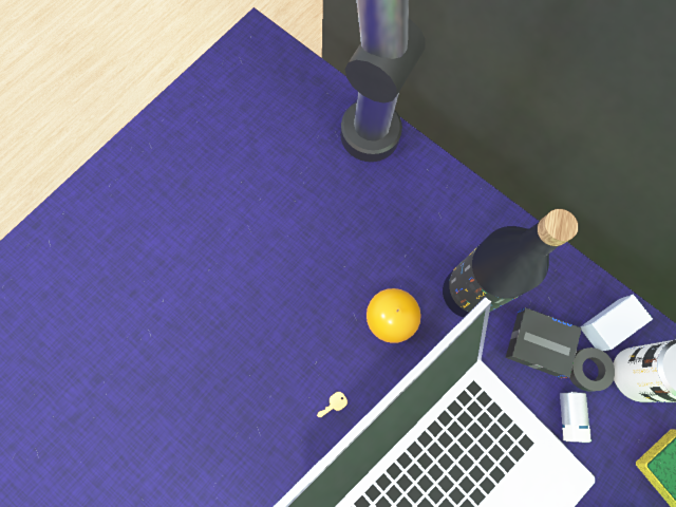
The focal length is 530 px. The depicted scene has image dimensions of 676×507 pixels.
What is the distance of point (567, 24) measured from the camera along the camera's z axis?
0.742 meters

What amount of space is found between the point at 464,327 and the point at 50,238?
23.30 inches

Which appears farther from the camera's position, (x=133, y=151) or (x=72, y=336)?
(x=133, y=151)

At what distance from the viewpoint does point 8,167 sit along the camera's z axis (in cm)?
167.8

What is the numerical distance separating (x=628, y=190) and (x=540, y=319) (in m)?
0.348

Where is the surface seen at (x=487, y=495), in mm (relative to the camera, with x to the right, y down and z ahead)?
(192, 311, 683)

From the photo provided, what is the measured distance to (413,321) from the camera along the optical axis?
0.693 metres

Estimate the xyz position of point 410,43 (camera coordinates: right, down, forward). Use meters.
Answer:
(0.084, -0.243, 0.618)

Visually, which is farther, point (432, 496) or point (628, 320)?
point (628, 320)

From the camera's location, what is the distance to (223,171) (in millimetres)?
803

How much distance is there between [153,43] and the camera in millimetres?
1821

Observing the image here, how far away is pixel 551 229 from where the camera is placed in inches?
18.76

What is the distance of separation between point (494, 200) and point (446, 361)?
0.319 meters

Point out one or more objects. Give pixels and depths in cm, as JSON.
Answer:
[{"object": "box", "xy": [544, 342], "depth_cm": 72.4}, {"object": "bottle", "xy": [507, 263], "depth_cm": 55.5}, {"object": "block", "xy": [616, 323], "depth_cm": 72.5}, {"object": "battery", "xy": [575, 416], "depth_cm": 69.6}]

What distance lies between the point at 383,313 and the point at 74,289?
0.433 metres

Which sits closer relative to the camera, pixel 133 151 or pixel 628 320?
pixel 628 320

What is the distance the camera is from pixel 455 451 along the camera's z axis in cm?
69.5

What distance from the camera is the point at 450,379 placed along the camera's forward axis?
2.199 feet
